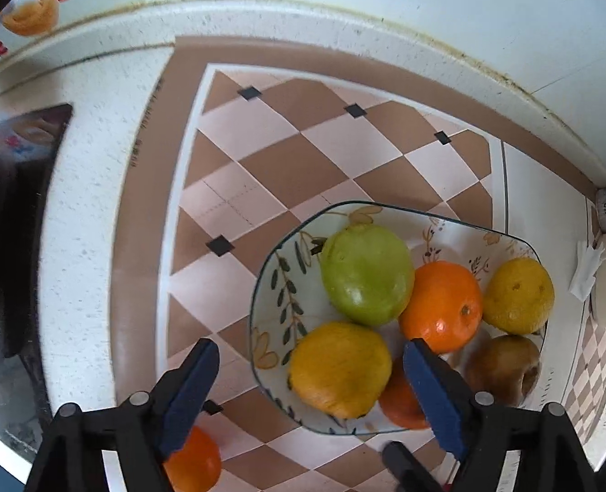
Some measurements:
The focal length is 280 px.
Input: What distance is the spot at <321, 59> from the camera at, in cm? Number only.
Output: 20
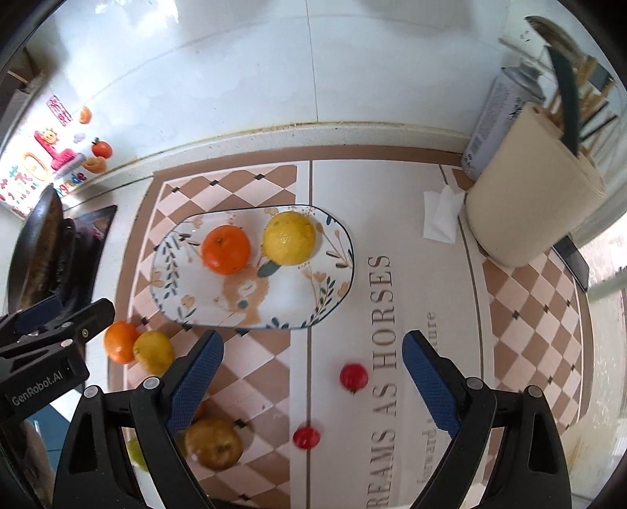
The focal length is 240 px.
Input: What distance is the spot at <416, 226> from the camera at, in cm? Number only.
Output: 32
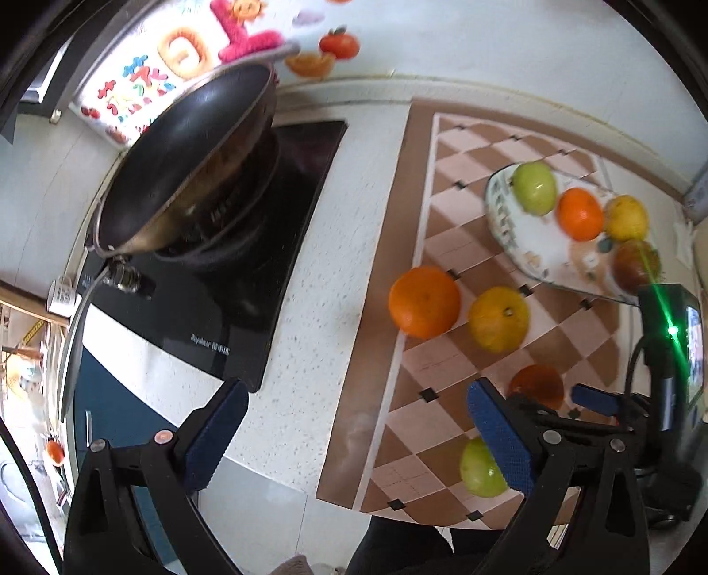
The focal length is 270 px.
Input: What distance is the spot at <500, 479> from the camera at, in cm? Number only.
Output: 16
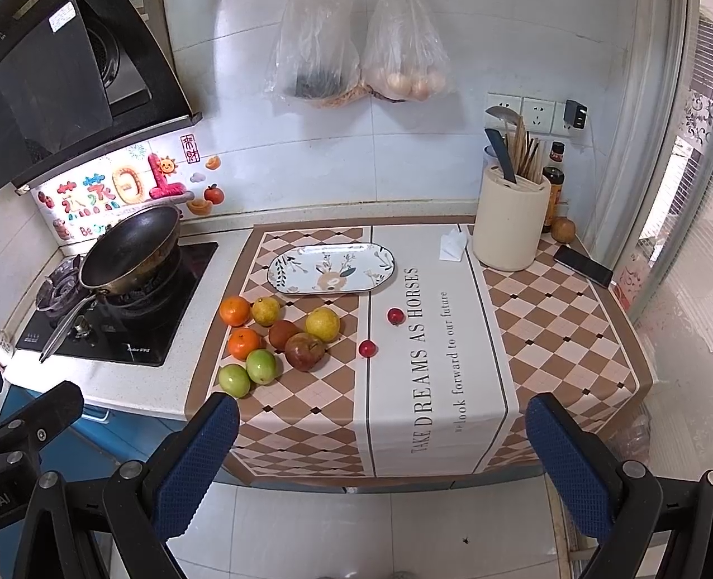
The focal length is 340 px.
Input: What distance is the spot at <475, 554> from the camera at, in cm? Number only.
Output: 88
